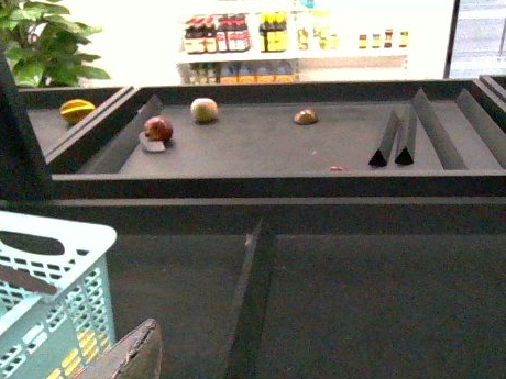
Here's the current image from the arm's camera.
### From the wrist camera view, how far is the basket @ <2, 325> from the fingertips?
Estimated at 38.1 centimeters.

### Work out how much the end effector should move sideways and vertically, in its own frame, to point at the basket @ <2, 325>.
Move 26.6 centimeters to the left and 17.8 centimeters down.

